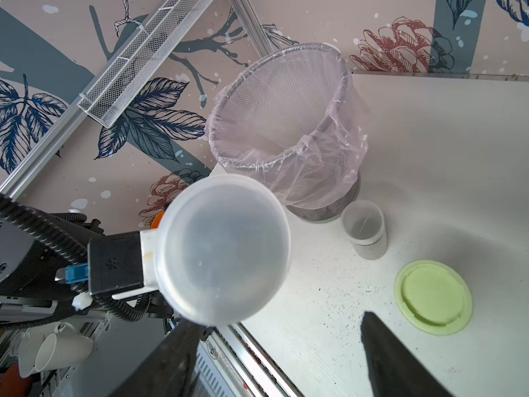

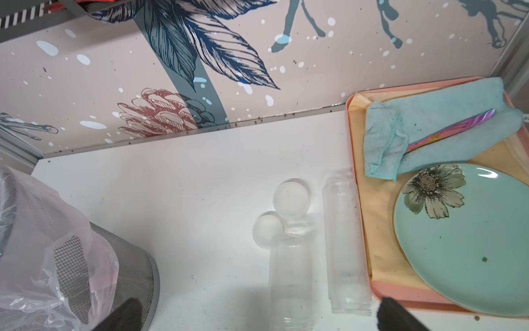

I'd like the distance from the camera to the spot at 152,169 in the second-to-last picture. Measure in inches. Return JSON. {"result_in": 28.9}
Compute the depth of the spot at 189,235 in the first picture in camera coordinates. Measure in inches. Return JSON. {"result_in": 3.4}
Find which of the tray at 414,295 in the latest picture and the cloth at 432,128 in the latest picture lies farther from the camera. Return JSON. {"result": "cloth"}
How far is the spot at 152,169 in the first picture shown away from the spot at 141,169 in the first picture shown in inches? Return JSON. {"result_in": 1.1}
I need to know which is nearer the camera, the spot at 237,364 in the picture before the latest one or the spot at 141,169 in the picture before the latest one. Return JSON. {"result": "spot at 237,364 in the picture before the latest one"}
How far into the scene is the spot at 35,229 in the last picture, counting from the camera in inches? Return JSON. {"result_in": 8.6}
